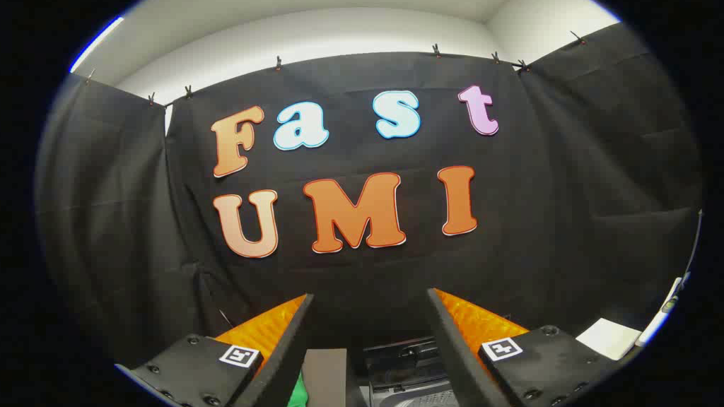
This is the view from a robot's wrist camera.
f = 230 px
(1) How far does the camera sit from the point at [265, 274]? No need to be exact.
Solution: ~0.96 meters
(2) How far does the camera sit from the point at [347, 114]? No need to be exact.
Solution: ~0.95 meters
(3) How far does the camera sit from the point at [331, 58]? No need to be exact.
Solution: ~0.95 meters
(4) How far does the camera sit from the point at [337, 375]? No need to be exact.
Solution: ~0.33 meters
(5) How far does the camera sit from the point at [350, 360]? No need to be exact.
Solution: ~0.41 meters
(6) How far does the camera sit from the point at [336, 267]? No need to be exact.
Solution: ~0.95 meters
